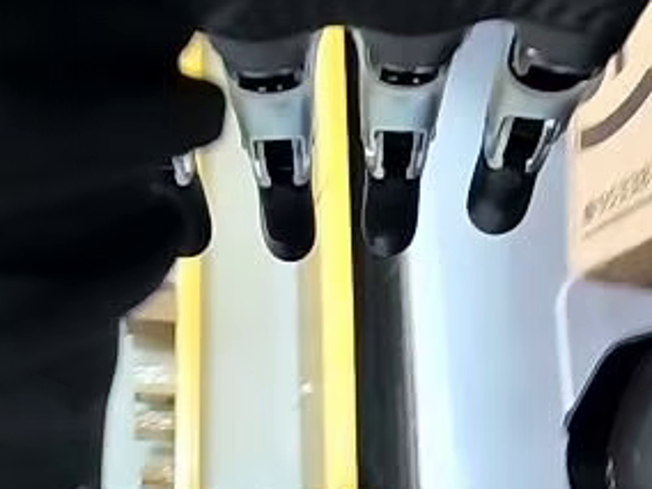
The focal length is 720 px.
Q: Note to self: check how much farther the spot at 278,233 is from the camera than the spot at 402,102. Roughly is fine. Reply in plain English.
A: It's 3 cm deeper.
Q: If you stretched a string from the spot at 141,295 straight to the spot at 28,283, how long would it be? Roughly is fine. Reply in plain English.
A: Around 1 cm.
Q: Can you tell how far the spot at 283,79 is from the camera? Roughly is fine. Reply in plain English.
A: About 14 cm.
